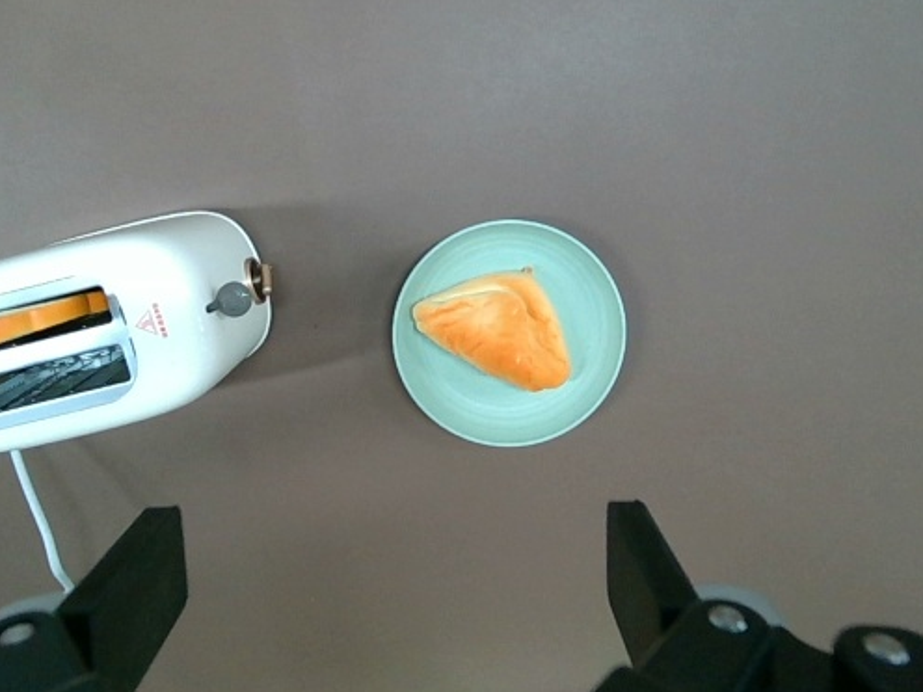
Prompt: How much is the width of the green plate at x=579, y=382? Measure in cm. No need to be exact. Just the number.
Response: 20

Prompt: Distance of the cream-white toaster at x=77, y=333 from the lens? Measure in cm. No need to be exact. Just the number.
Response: 48

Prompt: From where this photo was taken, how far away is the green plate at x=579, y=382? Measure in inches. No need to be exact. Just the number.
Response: 25

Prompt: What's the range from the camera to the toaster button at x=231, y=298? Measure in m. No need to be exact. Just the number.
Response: 0.49

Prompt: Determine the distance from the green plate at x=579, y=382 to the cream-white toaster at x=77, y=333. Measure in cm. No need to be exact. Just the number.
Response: 40

